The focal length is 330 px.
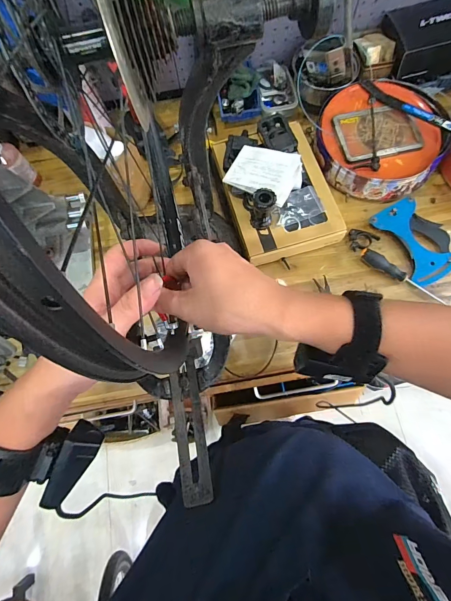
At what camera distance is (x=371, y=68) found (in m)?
0.758

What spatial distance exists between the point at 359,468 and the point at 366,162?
622 mm

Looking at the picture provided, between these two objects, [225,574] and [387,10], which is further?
[387,10]

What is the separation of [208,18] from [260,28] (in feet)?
0.150

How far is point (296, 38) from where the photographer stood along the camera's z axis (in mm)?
782

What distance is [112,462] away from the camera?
1415 mm

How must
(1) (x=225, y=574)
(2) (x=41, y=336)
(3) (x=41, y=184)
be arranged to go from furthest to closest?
(3) (x=41, y=184) → (1) (x=225, y=574) → (2) (x=41, y=336)

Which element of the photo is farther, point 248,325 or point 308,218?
point 308,218

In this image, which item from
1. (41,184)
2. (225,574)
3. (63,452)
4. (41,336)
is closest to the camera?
(41,336)

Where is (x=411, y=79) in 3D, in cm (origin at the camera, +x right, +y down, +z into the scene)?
(48.2, -57.5, 81.1)

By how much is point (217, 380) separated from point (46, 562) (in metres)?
1.238

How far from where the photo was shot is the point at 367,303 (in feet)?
0.807

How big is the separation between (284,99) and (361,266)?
50.2 cm

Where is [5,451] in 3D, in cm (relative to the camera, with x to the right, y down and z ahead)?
(-16.8, 11.4, 26.5)

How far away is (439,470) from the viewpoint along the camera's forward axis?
1418 millimetres

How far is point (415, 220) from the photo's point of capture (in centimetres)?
73.8

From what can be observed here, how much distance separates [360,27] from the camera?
0.783 m

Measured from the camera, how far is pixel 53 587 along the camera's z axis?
4.346 ft

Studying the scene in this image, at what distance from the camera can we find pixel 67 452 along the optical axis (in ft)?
0.945

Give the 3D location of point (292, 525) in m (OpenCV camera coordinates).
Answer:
(0.052, 0.172, 0.267)

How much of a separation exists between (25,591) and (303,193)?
65.69 inches

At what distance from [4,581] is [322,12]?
73.62 inches

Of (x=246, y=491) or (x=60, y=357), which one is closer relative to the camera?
(x=60, y=357)
